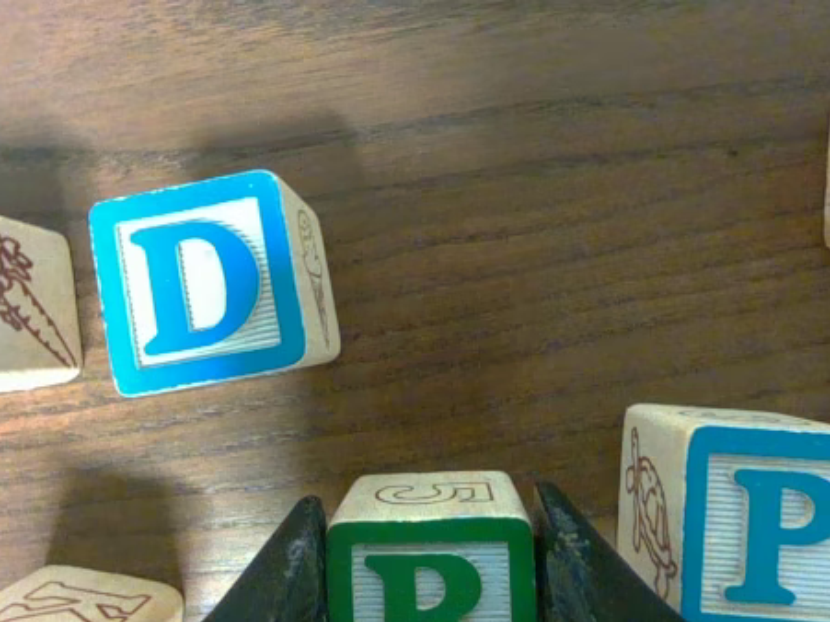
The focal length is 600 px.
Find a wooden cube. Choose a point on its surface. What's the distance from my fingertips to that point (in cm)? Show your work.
Where the fingertips would meet: pixel (414, 547), depth ≈ 9.5 cm
Wooden cube: pixel (431, 562), depth ≈ 8.1 cm
Forward = object depth - fingertip depth = 8.1 - 9.5 = -1.4 cm
Right of the fingertips ≈ 0.2 cm
Down from the fingertips ≈ -0.3 cm
Straight-line distance = √(forward² + right² + down²) = √((-1.4)² + 0.2² + (-0.3)²) = 1.4 cm
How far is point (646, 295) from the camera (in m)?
0.116
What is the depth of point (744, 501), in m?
0.084
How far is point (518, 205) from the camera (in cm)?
11.8
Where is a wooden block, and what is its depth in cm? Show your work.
Position in the image: (210, 260)
Opposite edges: (195, 183), (230, 377)
Apparent span = √((230 - 195)² + (377 - 183)²) = 197 px
True span ≈ 3.0 cm
Distance = focal length · true span / apparent span = 600 · 3.0 / 197 = 9.1 cm
